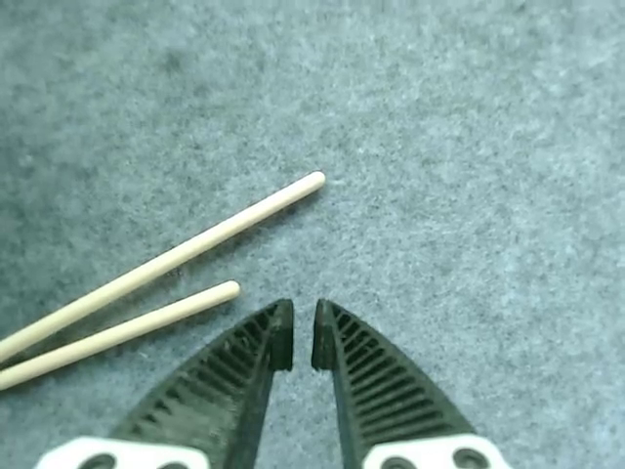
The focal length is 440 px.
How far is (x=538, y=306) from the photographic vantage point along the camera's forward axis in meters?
0.24

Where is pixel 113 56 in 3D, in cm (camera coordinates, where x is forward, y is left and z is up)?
(24.2, 10.6, 9.4)

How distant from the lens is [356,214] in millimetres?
243

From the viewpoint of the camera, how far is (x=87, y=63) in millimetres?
242

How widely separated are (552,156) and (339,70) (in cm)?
12.8

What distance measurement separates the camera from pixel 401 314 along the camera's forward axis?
0.24 meters

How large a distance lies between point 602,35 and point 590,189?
91mm

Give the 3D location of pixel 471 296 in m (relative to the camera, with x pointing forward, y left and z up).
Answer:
(0.243, -0.089, -0.037)

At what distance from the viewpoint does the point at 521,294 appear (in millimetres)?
244

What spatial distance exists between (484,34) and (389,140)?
82mm

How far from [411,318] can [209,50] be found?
18.3cm

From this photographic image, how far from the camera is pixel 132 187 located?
23.9 cm

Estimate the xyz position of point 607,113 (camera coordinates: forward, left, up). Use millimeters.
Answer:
(249, -168, 65)

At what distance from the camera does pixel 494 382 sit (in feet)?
0.79

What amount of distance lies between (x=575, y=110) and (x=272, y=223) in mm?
181

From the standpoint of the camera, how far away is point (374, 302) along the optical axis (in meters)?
0.24

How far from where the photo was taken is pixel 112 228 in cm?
23.6
